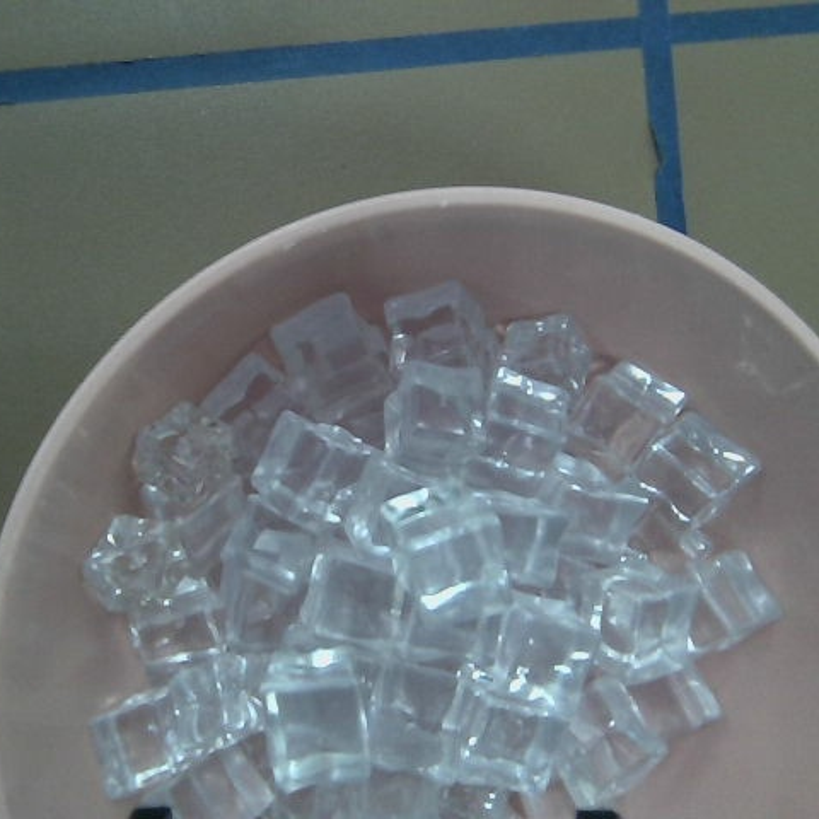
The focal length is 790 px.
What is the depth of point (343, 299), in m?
0.202
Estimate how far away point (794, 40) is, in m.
0.262
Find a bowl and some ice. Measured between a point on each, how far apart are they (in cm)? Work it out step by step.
Bowl: pixel (661, 302), depth: about 18.2 cm
Ice: pixel (319, 746), depth: about 19.6 cm
Difference across the image: about 13.4 cm
Depth difference = 19.6 - 18.2 = 1.4 cm
Total distance = sqrt(difference across the image^2 + depth difference^2) = sqrt(13.4^2 + 1.4^2) = 13.5 cm
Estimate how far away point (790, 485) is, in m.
0.194
